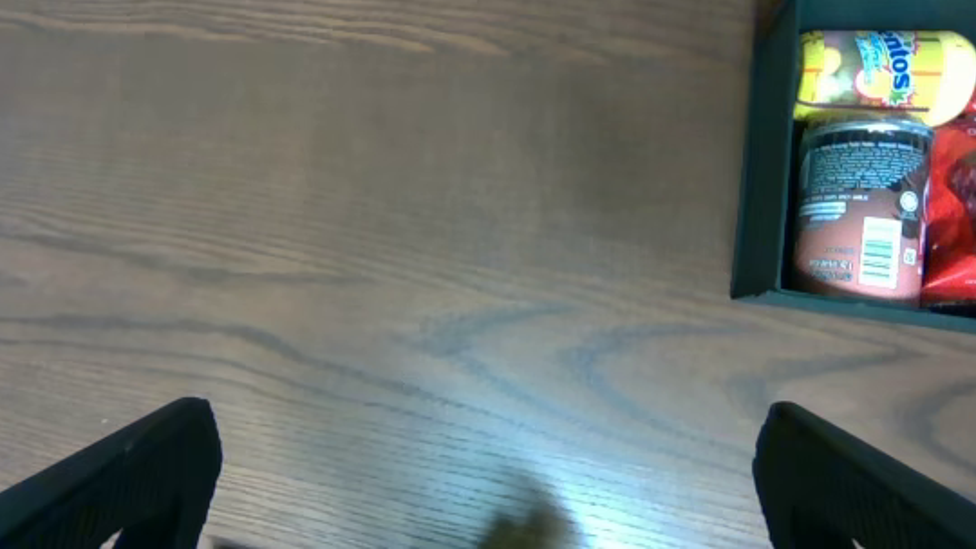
1. What gripper opening do I need for the yellow bottle at pixel (x=872, y=71)?
[A] 4.7 cm
[B] 6.9 cm
A
